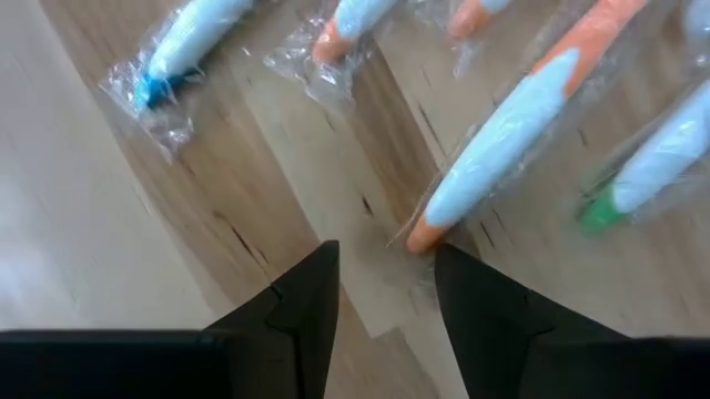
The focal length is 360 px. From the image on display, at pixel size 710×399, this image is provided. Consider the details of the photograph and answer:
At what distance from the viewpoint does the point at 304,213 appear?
0.114 meters

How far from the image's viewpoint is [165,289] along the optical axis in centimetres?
11.8

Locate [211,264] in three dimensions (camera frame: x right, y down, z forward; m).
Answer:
(-0.048, 0.020, 0.117)

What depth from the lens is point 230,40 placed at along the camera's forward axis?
109mm

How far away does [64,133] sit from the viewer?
11.5 centimetres

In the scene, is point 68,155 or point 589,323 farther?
point 68,155

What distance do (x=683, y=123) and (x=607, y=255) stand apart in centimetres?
4.3

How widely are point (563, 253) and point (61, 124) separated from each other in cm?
16.5

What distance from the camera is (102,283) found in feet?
0.391

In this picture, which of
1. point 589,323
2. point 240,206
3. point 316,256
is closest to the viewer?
point 589,323

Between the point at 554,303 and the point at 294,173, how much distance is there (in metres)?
0.078

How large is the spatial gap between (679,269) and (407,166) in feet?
0.294

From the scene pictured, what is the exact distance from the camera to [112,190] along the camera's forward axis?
11.6cm

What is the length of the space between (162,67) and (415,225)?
9.0 centimetres

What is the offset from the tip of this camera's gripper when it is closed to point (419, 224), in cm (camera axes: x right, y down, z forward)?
(0.9, -1.2, 0.0)

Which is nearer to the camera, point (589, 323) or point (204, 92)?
point (589, 323)

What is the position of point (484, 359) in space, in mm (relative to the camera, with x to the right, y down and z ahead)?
(27, 33, 76)

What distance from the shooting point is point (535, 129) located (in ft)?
0.338

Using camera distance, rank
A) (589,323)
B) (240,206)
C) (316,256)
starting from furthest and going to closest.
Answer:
(240,206)
(316,256)
(589,323)

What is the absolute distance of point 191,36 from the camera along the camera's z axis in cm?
10.6

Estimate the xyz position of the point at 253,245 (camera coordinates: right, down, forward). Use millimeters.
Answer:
(-33, 14, 115)

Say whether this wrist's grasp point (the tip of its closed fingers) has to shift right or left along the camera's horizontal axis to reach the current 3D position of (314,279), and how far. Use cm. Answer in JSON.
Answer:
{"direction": "left", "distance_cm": 2.0}

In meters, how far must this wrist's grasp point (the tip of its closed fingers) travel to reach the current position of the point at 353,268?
0.013

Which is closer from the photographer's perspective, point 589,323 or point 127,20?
point 589,323

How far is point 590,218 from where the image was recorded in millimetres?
108

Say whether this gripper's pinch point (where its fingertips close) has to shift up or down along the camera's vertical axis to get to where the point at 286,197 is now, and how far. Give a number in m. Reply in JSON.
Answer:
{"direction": "up", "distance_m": 0.021}
